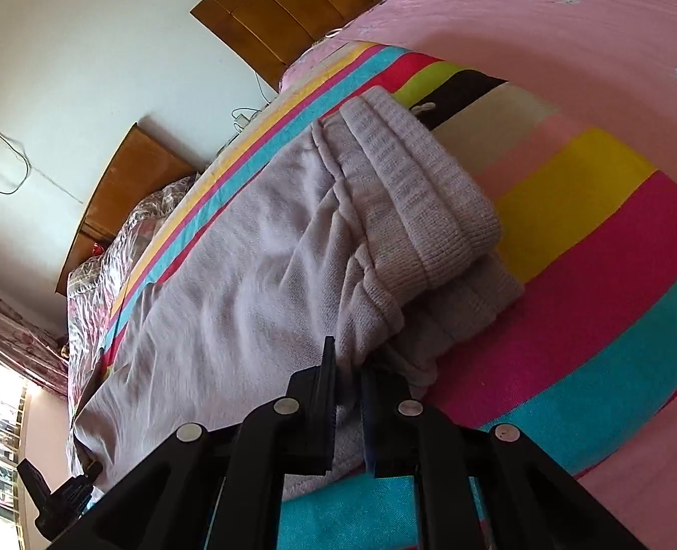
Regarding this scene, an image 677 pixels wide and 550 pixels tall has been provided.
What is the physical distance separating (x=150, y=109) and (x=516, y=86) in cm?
169.8

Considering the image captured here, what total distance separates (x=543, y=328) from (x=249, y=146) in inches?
17.13

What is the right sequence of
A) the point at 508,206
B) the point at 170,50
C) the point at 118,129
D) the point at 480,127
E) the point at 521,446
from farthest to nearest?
the point at 118,129 → the point at 170,50 → the point at 480,127 → the point at 508,206 → the point at 521,446

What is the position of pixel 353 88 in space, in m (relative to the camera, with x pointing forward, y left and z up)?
(0.303, -0.016, 0.208)

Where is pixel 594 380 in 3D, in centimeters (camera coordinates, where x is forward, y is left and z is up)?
(7.9, -9.2, -3.9)

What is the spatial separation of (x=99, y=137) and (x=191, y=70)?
0.636 meters

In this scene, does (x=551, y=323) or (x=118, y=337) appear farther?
(x=118, y=337)

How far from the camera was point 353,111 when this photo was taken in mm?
206

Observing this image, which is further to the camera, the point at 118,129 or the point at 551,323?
the point at 118,129

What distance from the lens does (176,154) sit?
1.451 m

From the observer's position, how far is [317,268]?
0.151m

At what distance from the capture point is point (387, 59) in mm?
291

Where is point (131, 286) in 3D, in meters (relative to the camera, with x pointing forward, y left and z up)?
(0.558, 0.441, -0.025)

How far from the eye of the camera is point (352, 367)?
10.9cm

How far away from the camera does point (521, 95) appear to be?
15.4 cm

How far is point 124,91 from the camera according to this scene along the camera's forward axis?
110.2 cm

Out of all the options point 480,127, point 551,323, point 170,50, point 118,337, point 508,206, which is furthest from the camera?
point 170,50

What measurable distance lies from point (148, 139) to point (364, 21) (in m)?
1.196

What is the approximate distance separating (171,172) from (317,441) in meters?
1.774

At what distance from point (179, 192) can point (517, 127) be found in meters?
1.560

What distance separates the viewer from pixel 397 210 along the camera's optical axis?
0.440ft

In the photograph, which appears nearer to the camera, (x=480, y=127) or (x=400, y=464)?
(x=400, y=464)

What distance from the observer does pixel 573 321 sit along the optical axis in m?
0.094
